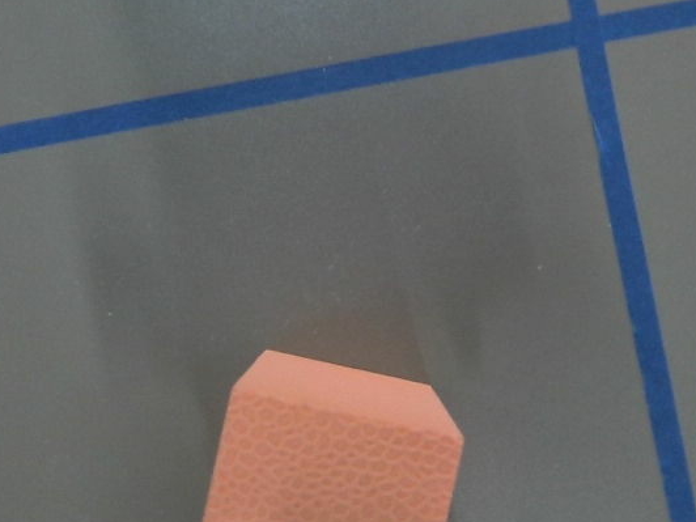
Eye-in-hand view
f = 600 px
Please compute the straight-line distance between point [644, 429] and point [597, 238]. Report lengths in inches. Round it.
=> 3 in
Depth to point [597, 238], please. Report lengths in inches. Round it.
=> 9 in
Point [181, 92] or point [323, 437]: which one is nearer the camera?
=> point [323, 437]
How far into the scene is point [149, 206], counting from the camera, in inches? Round it.
=> 8 in
What is the Euclidean distance between point [323, 437] and point [181, 92], in inches? Round it.
=> 5 in
Estimate how far from the lens point [55, 339] is. Report lengths in inches. Round it.
=> 9 in
